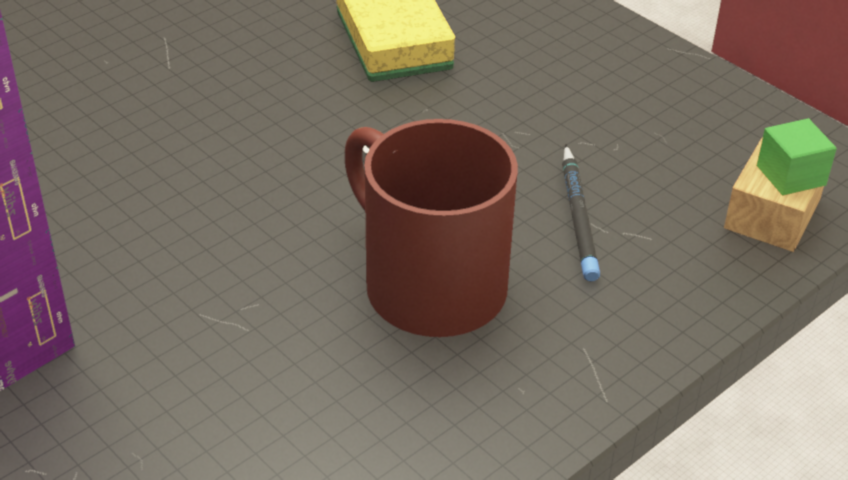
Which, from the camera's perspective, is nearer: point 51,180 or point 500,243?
point 500,243

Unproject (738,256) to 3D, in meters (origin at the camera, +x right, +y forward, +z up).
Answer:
(0.174, 0.750, -0.009)

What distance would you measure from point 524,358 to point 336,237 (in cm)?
13.5

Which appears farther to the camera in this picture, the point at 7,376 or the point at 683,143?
the point at 683,143

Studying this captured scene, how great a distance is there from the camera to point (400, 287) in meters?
0.683

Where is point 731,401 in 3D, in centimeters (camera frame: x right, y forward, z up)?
(41.1, 181.4, -21.6)

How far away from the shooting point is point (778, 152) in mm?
734

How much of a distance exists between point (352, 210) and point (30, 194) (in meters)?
0.208

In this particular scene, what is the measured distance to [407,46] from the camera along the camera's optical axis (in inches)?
33.67

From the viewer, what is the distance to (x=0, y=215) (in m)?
0.610

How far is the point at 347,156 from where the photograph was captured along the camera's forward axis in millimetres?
730

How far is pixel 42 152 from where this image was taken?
0.807 meters

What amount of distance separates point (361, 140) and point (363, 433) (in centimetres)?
15.7

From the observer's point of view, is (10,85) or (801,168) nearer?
(10,85)

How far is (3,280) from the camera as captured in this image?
63.1 centimetres

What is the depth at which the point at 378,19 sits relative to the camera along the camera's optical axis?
2.865 feet

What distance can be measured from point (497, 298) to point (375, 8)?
0.264m
